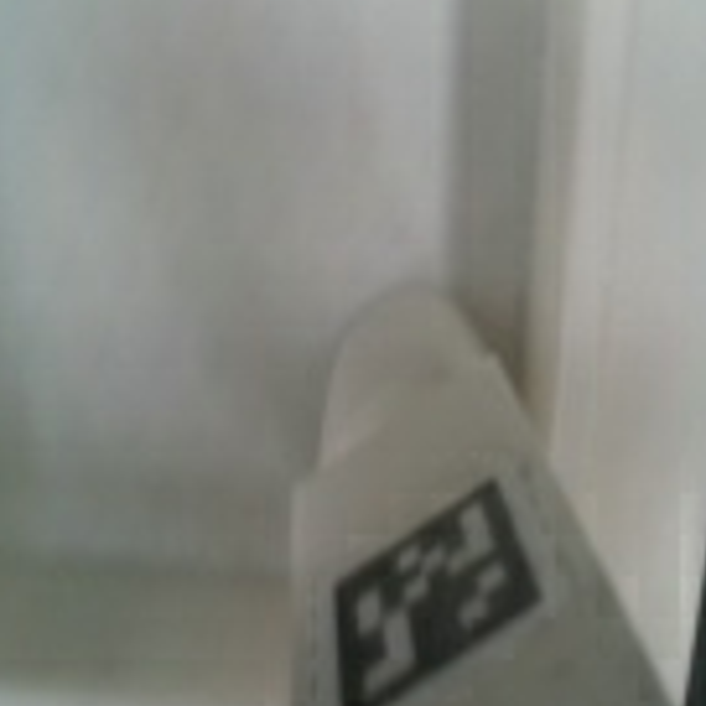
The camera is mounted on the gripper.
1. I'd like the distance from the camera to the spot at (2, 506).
The camera is 0.16 m from the spot at (2, 506).
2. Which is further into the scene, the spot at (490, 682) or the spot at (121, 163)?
Farther: the spot at (121, 163)
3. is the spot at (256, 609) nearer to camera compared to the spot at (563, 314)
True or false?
False
